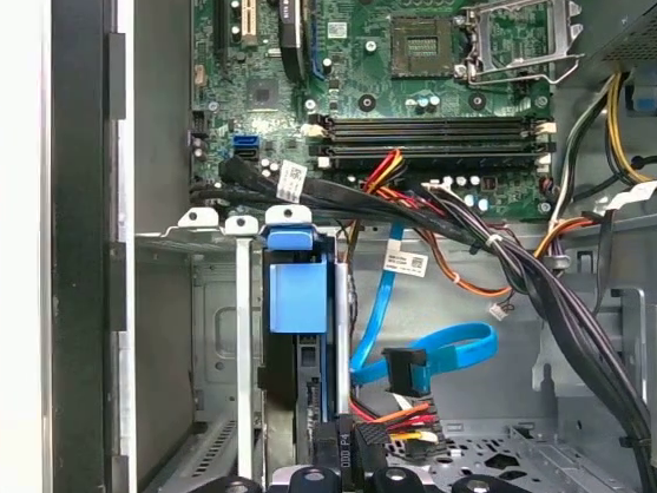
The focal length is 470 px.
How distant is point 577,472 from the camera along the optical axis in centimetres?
25.7

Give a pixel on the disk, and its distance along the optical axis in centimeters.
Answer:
(309,383), 17.9 centimeters

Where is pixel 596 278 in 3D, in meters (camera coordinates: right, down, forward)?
(0.143, 0.017, 0.251)

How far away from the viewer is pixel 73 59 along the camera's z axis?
163 millimetres

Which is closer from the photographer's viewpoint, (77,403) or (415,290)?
(77,403)

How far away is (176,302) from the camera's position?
289 millimetres

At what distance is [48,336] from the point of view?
0.517 feet

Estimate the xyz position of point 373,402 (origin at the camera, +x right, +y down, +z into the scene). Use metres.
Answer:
(0.032, 0.111, 0.329)

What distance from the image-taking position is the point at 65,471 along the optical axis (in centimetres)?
15.5

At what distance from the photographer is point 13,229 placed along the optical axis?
16.0 cm

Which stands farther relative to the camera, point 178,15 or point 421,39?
point 421,39

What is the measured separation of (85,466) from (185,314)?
158 mm

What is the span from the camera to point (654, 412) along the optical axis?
0.17m

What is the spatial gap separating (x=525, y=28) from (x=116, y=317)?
0.32m

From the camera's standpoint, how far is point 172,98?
0.28 m

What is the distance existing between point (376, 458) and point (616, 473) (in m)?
0.20

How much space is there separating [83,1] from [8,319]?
11.5 centimetres

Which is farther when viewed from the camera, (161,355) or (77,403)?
(161,355)
